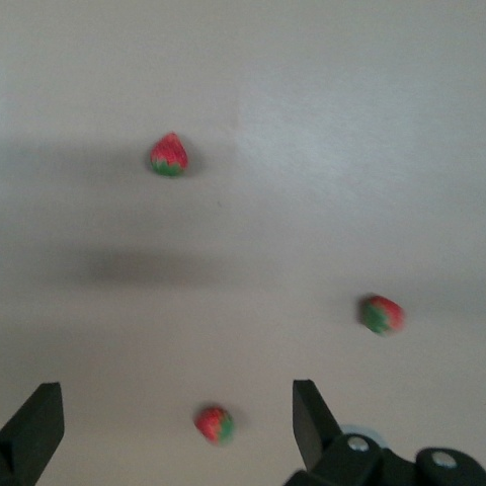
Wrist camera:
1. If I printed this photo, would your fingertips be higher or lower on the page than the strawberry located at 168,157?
lower
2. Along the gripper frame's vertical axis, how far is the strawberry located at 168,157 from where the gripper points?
up: 0.11 m
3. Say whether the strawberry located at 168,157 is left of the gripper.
yes
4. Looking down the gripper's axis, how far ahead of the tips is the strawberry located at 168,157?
0.17 m
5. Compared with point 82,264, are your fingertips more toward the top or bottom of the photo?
bottom
